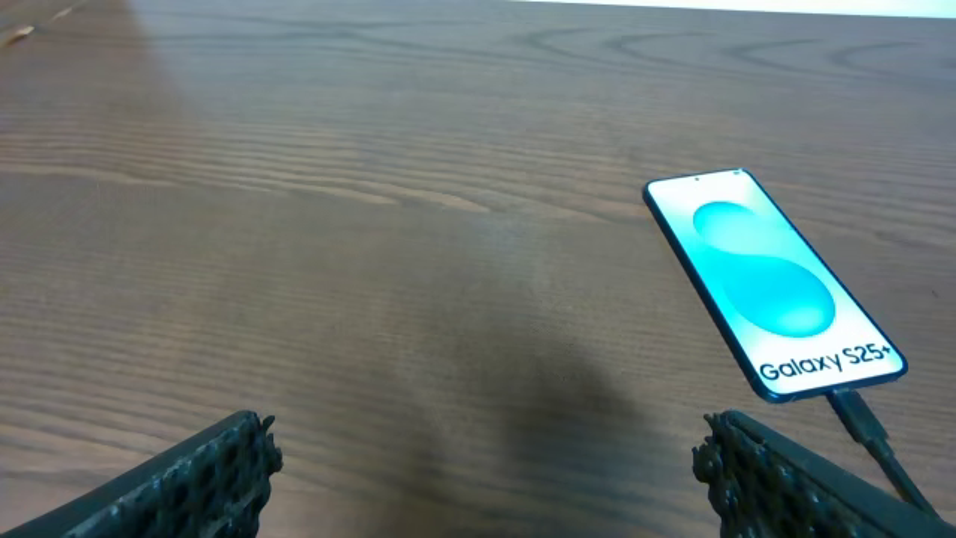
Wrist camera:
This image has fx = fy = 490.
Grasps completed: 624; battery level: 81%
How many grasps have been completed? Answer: 624 grasps
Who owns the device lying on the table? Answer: Can't tell from the photo.
What side-to-side motion aligns the claw with the phone @ 774,283, in inches? Answer: 6.3 inches right
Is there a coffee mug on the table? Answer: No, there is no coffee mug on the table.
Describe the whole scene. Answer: A phone with a lit screen reading "Galaxy S25+" lies on the right side of a dark wood-grain surface, with a dark cable plugged into its bottom end. Two dark, textured gripper fingers reach in from the lower left and lower right corners. The rest of the surface is mostly empty.
How far forward, along the gripper's axis, is the phone @ 774,283 from the tips of the jaws, in inches? Answer: 6.4 inches
